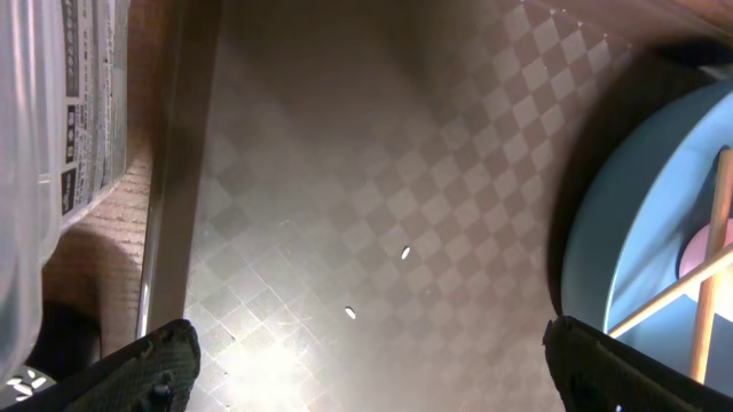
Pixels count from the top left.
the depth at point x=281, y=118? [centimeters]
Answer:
14 centimeters
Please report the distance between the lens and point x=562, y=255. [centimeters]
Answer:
21 centimeters
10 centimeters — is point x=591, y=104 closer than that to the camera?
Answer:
no
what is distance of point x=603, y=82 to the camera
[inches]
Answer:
7 inches
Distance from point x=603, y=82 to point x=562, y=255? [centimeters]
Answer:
9 centimeters
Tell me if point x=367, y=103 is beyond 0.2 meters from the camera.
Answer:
no
